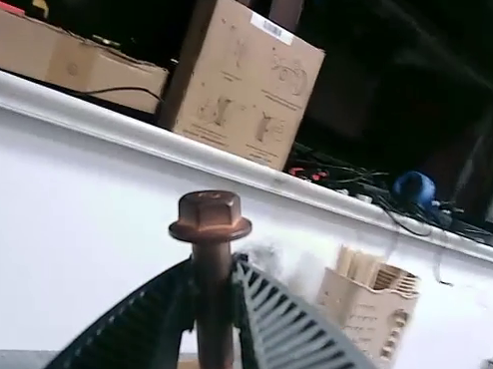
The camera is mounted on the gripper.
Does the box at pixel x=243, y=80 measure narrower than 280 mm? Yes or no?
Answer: yes
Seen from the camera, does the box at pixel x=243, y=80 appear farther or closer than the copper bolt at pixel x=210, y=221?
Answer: farther
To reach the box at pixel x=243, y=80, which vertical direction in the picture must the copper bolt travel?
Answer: up
